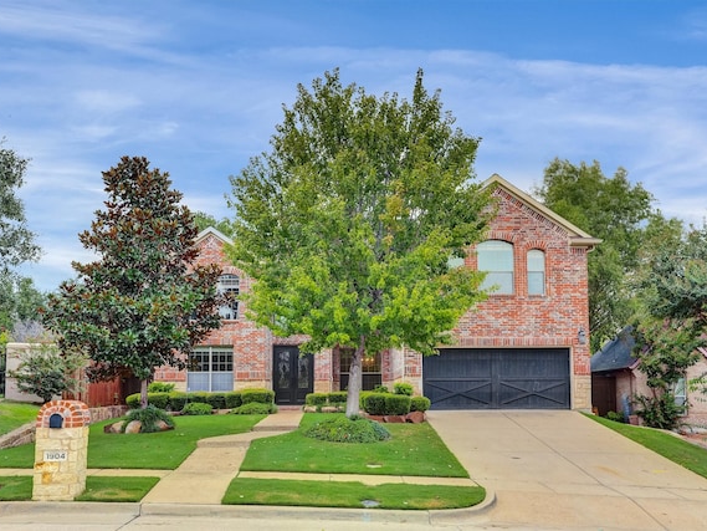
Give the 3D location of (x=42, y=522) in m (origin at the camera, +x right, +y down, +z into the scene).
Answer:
(-4.36, 3.61, 10.89)

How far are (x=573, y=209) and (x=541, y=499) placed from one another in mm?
26591

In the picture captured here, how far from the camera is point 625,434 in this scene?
20776mm

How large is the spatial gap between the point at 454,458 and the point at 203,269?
7.43m

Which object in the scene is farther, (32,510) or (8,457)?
(8,457)

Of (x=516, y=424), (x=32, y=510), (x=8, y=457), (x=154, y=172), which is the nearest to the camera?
(x=32, y=510)

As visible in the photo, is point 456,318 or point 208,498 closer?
point 208,498

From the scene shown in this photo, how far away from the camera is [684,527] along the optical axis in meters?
11.9

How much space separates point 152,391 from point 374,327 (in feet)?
39.3

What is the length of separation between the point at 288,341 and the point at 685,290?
14.3m

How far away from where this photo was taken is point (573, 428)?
2163 centimetres

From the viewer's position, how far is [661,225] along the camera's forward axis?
3942 cm

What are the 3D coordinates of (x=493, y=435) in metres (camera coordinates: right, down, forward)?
(3.64, 4.41, 20.02)

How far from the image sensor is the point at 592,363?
32.1m

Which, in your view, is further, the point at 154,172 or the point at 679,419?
the point at 679,419

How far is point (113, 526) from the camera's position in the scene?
10.6 m

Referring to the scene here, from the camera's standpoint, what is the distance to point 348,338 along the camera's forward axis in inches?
680

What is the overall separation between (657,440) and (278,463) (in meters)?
10.7

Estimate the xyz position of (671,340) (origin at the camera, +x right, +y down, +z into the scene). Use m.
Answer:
(8.05, 1.89, 19.54)

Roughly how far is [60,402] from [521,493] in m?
7.94

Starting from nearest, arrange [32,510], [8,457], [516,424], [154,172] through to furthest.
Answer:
[32,510] → [8,457] → [154,172] → [516,424]

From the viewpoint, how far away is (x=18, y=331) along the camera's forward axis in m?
55.5

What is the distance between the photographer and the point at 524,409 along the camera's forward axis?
25.1m
